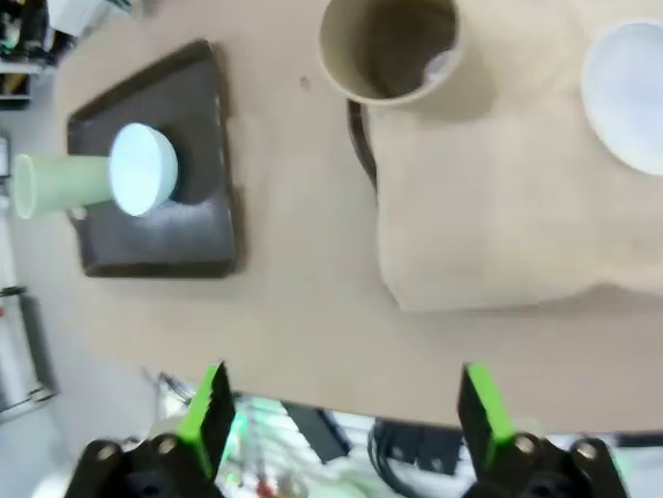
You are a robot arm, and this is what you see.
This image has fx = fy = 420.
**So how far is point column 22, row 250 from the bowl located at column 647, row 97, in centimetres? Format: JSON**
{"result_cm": 384.0}

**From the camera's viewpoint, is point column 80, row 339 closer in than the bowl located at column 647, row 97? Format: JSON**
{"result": false}

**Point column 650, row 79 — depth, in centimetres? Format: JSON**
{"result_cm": 24.4}

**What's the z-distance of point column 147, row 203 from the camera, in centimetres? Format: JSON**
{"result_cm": 47.5}

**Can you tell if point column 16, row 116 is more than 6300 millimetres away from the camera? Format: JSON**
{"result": false}

